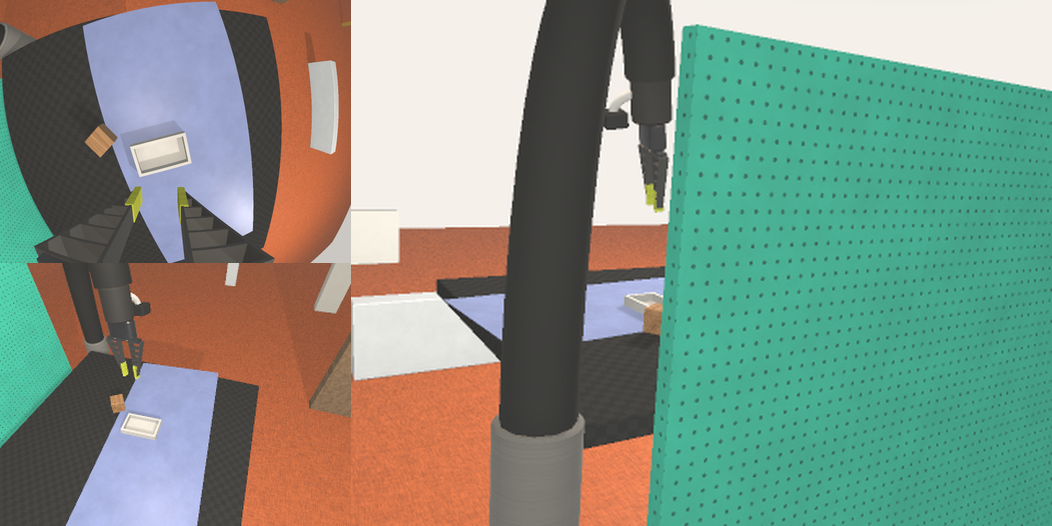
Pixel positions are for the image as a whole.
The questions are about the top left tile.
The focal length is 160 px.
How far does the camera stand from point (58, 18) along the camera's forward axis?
689 millimetres

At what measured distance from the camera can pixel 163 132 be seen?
0.311 m

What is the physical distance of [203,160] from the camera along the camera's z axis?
338mm

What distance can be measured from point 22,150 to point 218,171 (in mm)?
457

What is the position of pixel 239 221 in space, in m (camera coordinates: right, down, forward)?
(0.184, 0.258, 0.400)

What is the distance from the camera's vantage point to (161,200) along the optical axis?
338 mm

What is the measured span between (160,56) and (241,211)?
0.434 m

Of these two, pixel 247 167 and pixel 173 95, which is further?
pixel 247 167

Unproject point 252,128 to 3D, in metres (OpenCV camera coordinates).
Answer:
(0.177, -0.007, 0.348)

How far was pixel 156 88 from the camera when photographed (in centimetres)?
29.4

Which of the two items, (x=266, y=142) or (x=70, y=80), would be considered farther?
(x=266, y=142)

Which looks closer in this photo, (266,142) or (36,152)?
(36,152)

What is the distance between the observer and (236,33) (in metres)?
0.301

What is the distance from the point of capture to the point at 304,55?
1.063 meters

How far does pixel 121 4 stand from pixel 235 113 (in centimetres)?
96.8

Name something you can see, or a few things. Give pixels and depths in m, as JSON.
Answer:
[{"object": "tray", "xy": [161, 153], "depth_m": 0.315}, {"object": "block", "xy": [101, 140], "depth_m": 0.254}]

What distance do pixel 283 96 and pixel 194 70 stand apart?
3.726 feet

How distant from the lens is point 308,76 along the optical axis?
1109 mm
